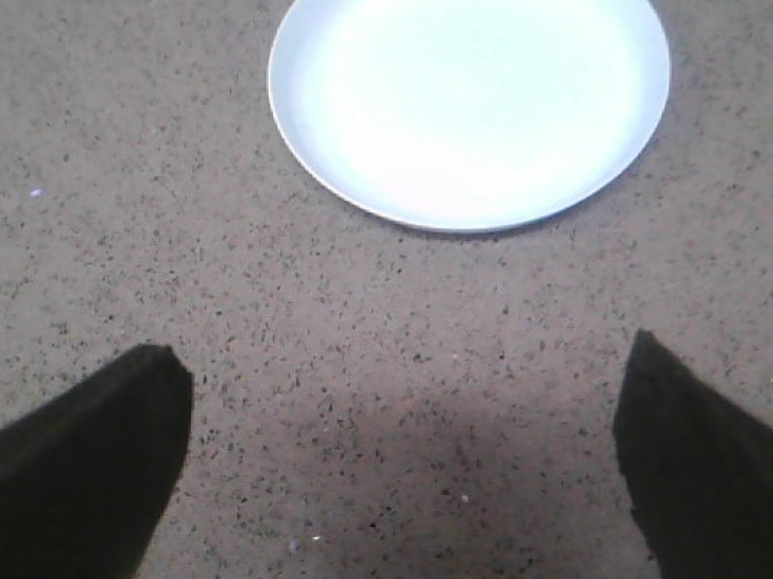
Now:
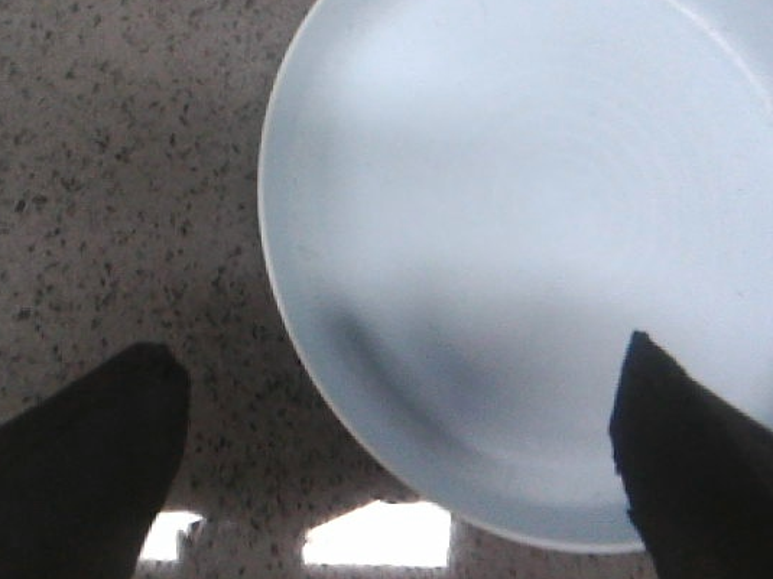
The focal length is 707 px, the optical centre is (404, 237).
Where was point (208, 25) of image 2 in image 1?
[243, 27]
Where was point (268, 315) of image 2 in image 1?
[283, 157]
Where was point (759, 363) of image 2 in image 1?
[617, 138]
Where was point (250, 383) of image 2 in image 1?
[275, 192]
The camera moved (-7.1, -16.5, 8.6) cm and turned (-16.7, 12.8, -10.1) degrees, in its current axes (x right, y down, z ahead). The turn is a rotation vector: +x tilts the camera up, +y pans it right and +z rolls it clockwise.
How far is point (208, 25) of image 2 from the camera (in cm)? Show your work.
Same point in image 1: (243, 27)
Lens distortion: small
Corrected for the turn = (243, 27) rotated by (16.7, -12.8, 10.1) degrees = (95, -306)
Parallax in y = -306 - 25 = -331 px
Pixels from centre = -306 - 237 = -543 px
Depth = (focal length · move down - pixels from centre · move ahead) / parallax = (707 · (-16.5) - (-543) · 8.6) / (-331) = (-11665.5 - (-4669.8)) / (-331) = -6995.7 / (-331) = 21.1 cm
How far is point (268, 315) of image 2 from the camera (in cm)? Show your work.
Same point in image 1: (283, 157)
Lens distortion: small
Corrected for the turn = (283, 157) rotated by (16.7, -12.8, 10.1) degrees = (131, -118)
Parallax in y = -118 - 315 = -433 px
Pixels from centre = -118 - 237 = -355 px
Depth = (focal length · move down - pixels from centre · move ahead) / parallax = (707 · (-16.5) - (-355) · 8.6) / (-433) = (-11665.5 - (-3053)) / (-433) = -8612.5 / (-433) = 19.9 cm
